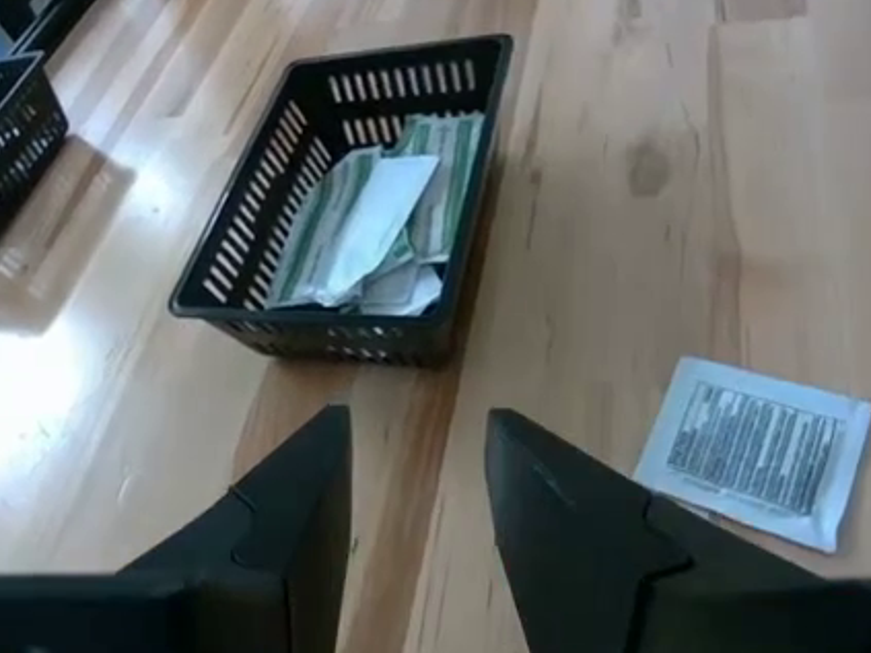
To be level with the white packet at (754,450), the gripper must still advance 8.4 cm.
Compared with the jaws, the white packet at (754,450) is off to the right.
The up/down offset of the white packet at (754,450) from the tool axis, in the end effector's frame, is 4.9 cm down.
